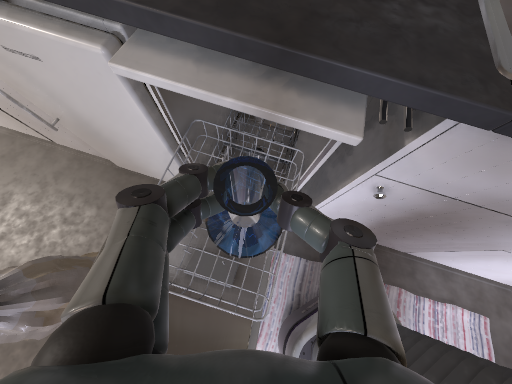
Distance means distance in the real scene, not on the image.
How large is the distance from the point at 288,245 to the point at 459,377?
0.709 metres

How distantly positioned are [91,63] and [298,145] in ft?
2.366

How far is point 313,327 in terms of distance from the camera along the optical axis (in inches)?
26.58

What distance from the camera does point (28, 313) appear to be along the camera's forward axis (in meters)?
0.468

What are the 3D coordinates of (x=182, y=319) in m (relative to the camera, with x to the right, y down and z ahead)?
(-0.225, 0.390, 0.550)

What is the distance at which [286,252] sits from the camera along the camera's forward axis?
0.997m

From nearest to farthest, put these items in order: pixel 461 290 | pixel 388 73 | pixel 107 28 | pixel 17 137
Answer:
pixel 388 73 < pixel 107 28 < pixel 461 290 < pixel 17 137

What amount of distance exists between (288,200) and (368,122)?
1.855ft

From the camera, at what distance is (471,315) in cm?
95.6

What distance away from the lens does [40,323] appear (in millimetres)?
483

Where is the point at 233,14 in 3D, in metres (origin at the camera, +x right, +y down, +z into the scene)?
(-0.031, -0.241, 0.245)

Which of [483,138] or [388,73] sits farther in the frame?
[483,138]

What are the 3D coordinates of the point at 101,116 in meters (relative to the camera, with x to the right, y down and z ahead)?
(-0.474, -0.232, 0.552)

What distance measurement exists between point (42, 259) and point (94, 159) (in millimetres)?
753

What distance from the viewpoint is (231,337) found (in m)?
0.544

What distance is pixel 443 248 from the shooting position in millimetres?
771

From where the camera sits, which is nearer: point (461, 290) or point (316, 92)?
point (316, 92)

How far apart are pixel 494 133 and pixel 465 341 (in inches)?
50.17

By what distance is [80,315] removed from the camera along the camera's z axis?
0.114 ft

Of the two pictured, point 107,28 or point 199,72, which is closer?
point 199,72

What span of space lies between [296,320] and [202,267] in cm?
48.1

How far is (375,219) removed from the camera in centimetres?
70.3

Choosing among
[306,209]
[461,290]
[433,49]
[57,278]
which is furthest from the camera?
[461,290]
